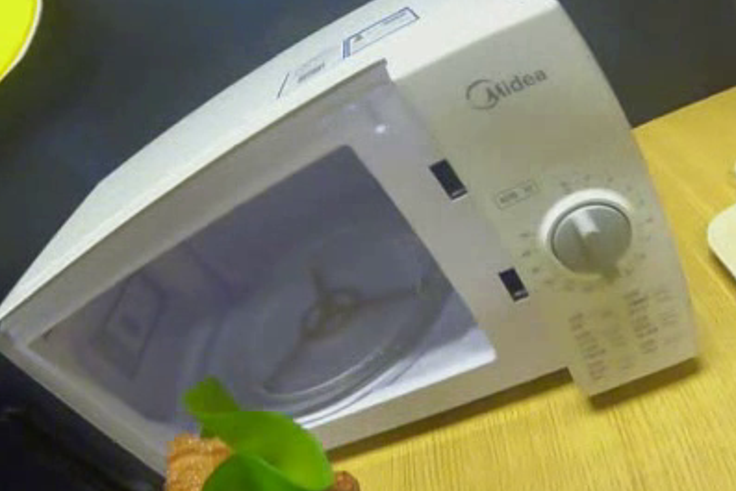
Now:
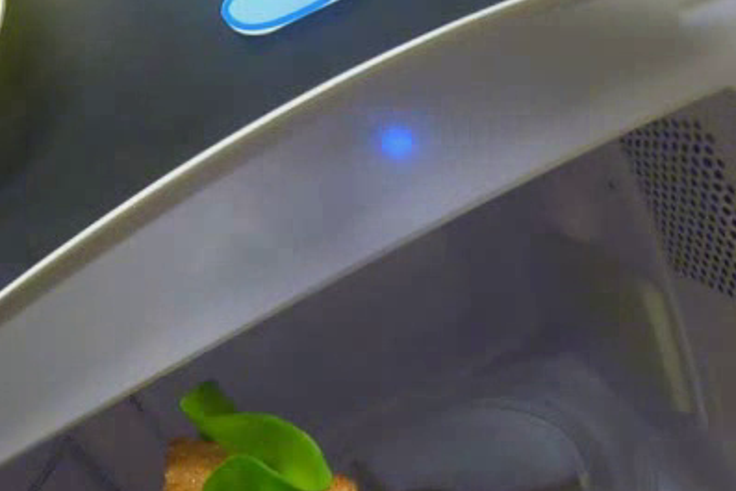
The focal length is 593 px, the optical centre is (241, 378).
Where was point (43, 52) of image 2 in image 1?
[74, 12]
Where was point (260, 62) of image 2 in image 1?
[239, 5]
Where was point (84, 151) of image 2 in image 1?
[122, 77]
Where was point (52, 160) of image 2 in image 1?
[101, 85]
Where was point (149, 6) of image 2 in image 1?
out of view
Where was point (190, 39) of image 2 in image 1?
out of view
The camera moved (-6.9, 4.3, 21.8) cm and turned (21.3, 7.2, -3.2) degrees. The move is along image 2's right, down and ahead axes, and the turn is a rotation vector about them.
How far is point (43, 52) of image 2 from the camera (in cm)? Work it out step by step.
In image 1: (74, 12)
Lens distortion: too large to triangulate
Depth ~ 37.4 cm
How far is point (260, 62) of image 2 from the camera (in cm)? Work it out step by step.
In image 1: (239, 5)
Lens distortion: too large to triangulate
Depth ~ 36.7 cm
